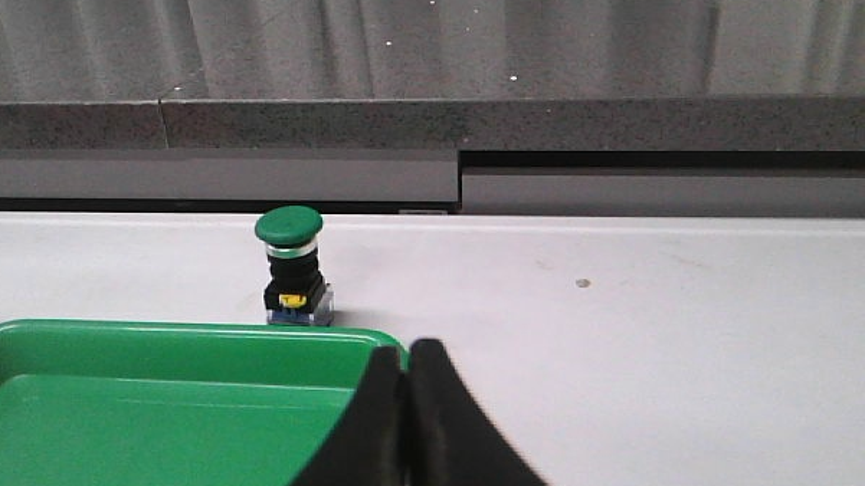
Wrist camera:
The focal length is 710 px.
the green tray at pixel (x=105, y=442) left-right relation to gripper:
Left
approach-axis distance from the gripper tips to the green button:
10 inches
Gripper-view vertical move to the green tray:
Down
the green tray distance from lens:
14 inches
